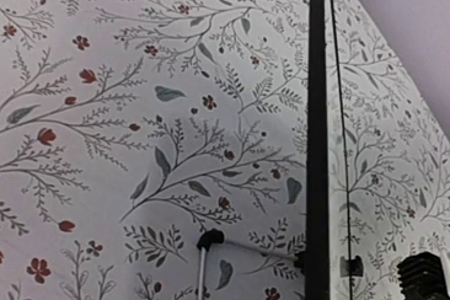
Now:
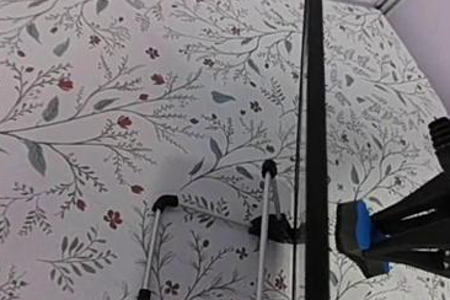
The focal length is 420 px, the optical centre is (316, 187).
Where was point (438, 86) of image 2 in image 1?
[410, 68]
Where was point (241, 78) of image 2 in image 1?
[191, 67]
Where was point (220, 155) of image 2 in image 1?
[169, 169]
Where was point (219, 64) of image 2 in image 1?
[164, 51]
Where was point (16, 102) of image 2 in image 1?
out of view
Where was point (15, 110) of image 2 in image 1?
out of view
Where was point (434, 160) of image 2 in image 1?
[411, 150]
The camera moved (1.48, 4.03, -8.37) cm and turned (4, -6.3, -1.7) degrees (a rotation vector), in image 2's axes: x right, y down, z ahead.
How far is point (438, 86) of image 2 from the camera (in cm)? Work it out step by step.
Same point in image 1: (410, 68)
Lens distortion: too large to triangulate
Estimated depth ≈ 90.9 cm
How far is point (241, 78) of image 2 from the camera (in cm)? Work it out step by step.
Same point in image 1: (191, 67)
Lens distortion: too large to triangulate
Estimated depth ≈ 51.4 cm
